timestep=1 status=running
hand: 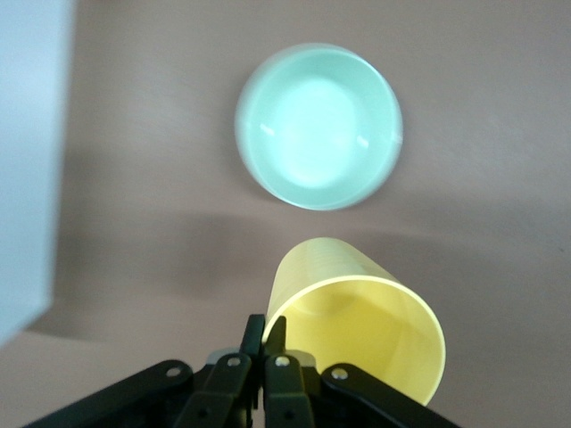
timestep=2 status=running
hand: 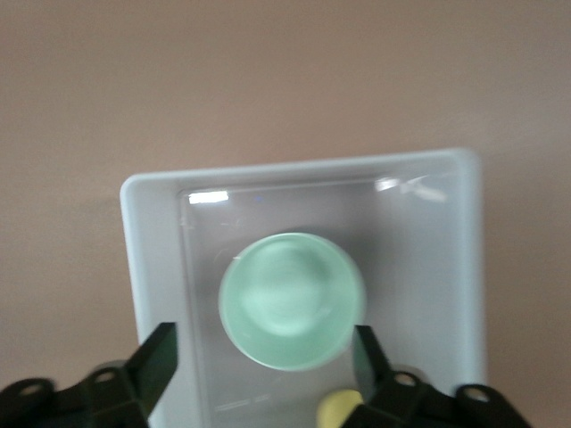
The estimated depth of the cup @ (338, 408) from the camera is 338 mm.
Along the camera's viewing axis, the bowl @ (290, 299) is 349 mm out.
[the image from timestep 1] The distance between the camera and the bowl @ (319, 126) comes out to 304 mm.
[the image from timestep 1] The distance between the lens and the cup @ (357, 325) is 206 mm.
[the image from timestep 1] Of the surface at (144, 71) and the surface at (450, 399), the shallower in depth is the surface at (144, 71).
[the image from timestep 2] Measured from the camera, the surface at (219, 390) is 352 mm away.
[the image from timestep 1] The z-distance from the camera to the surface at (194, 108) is 304 mm.
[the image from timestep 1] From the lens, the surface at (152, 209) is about 320 mm away.
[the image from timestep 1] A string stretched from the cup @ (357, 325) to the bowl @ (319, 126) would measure 175 mm.
